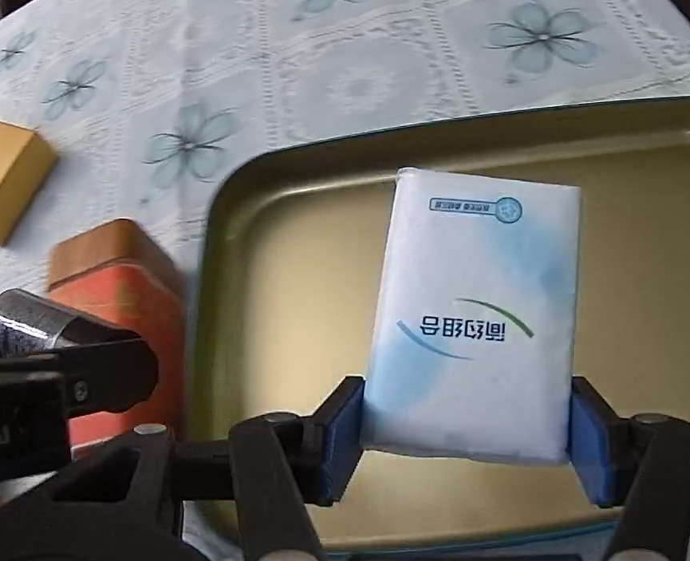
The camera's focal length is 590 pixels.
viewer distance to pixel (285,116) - 394 mm.
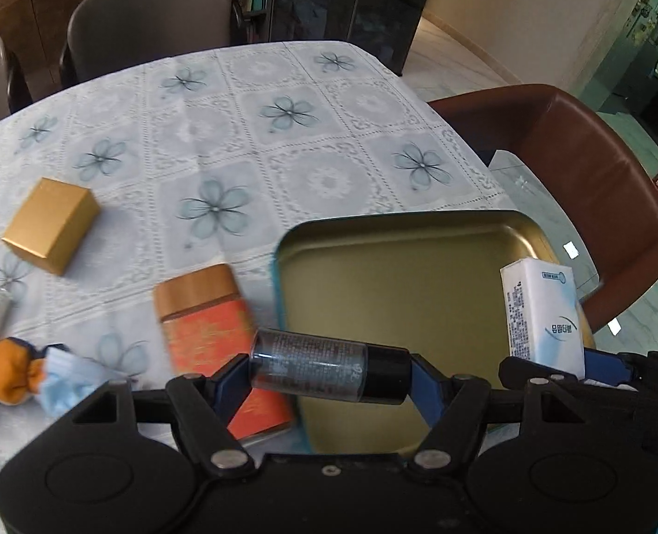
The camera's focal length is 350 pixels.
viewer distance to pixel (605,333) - 1288 mm.
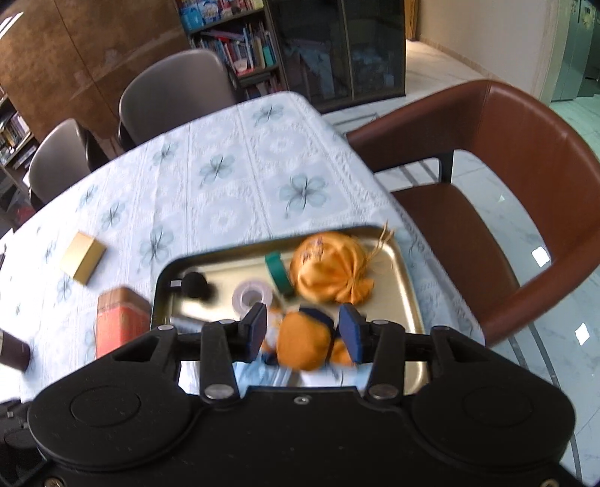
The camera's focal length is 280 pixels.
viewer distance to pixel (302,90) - 1736 mm.
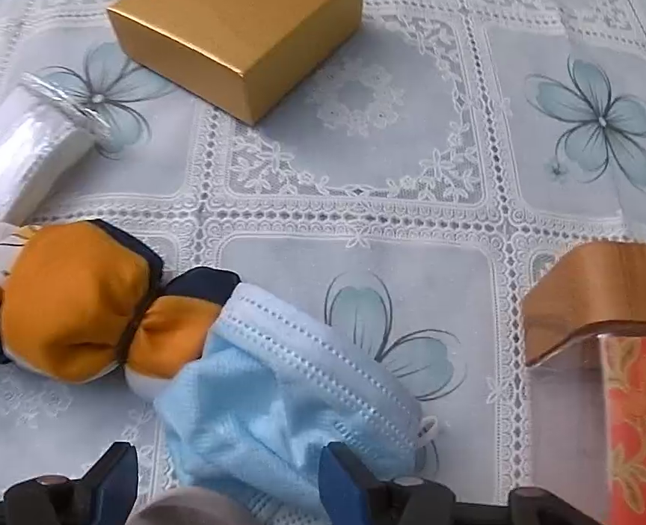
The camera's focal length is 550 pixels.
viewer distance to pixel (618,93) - 270 mm.
